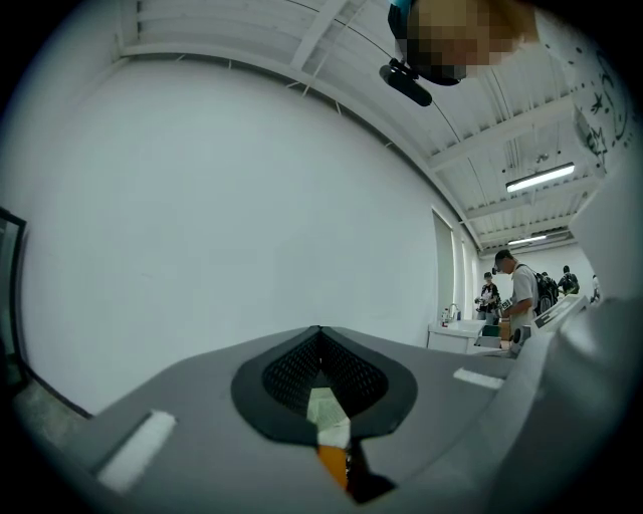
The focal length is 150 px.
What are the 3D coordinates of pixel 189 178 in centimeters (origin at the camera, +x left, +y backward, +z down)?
(61.2, -52.6, -35.8)

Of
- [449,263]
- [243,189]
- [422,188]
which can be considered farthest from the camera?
[449,263]

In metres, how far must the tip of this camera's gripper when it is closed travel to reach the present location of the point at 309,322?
0.679

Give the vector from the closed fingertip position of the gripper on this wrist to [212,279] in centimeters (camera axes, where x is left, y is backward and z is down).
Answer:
(45.3, -43.0, 4.7)

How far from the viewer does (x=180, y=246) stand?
0.488m

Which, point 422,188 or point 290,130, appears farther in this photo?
point 422,188

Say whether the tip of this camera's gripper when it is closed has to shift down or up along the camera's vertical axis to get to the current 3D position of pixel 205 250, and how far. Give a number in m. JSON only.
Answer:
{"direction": "up", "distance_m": 0.073}

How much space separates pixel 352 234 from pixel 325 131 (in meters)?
0.874

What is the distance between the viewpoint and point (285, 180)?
0.780 metres

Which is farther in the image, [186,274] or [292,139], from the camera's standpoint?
[292,139]

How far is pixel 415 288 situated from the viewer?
1255mm

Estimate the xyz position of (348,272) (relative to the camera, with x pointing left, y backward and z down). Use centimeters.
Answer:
(-16.0, -89.1, 10.5)

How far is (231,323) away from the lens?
0.546 meters

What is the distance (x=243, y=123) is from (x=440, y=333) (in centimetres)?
235.2

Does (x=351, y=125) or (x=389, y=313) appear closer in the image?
(x=389, y=313)

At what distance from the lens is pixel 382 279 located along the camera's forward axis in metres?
1.037

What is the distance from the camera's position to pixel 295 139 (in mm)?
859

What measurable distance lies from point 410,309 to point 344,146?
150.2 cm

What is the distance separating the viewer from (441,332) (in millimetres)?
1177

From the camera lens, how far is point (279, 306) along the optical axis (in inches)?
26.10

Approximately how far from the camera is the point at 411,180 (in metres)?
1.603

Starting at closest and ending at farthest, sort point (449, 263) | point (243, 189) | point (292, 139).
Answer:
point (243, 189) < point (292, 139) < point (449, 263)

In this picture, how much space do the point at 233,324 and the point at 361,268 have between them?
0.766 metres

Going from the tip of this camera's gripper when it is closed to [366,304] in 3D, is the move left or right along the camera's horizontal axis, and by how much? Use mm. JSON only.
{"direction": "right", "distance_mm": 280}

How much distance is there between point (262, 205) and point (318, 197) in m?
0.340

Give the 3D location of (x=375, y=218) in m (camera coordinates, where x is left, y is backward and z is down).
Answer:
(-0.410, -1.100, -0.280)

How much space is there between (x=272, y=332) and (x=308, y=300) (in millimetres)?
231
